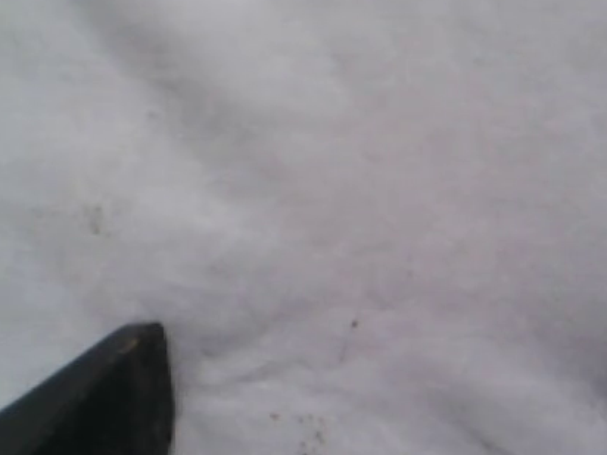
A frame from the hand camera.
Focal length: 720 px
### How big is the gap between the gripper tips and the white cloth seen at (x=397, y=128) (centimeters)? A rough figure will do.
Around 4 cm

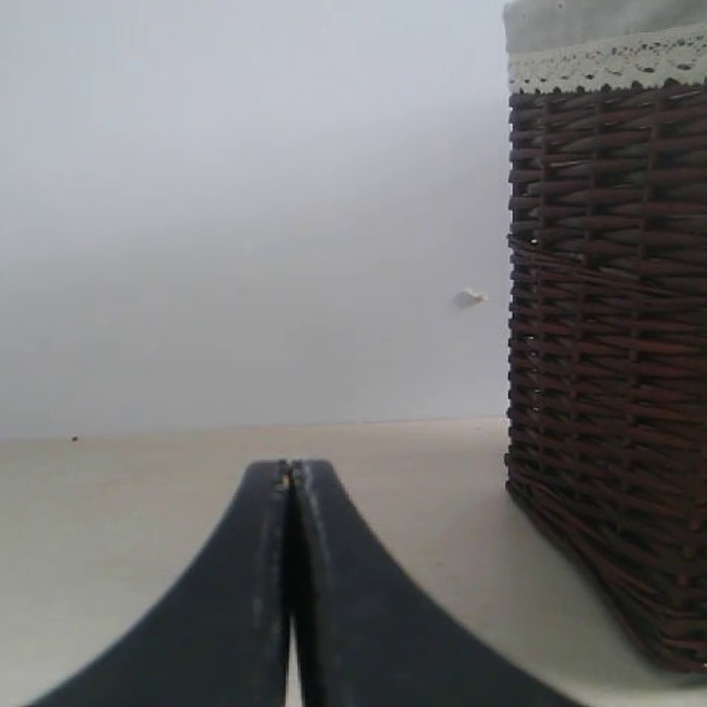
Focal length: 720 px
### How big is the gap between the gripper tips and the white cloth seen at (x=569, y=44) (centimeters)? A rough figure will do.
Around 37 cm

